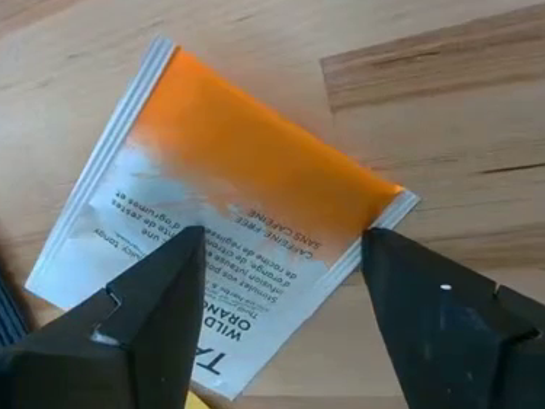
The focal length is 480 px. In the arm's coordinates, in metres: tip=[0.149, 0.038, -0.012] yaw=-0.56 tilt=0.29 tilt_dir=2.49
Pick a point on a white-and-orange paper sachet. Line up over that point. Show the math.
White-and-orange paper sachet: at (224, 226)
Going straight down, the gripper lands at: (298, 251)
Error right in the picture ≈ -0.018 m
Error up in the picture ≈ 0.005 m
Picture right, in the arm's axes = (cos(yaw), sin(yaw)) = (cos(-0.56), sin(-0.56)) = (0.847, -0.531)
Picture up, in the arm's axes = (-sin(yaw), cos(yaw)) = (0.531, 0.847)
Move = error right × picture right + error up × picture up = -0.018 × (0.847, -0.531) + 0.005 × (0.531, 0.847) = (-0.013, 0.014) m
Target = tip + move = (0.149, 0.038) + (-0.013, 0.014) = (0.136, 0.052) m
Distance to move = √((-0.013)² + 0.014²) = 0.019 m
Lined up before moving (within 0.02 m)? 0.019 < 0.02, so yes
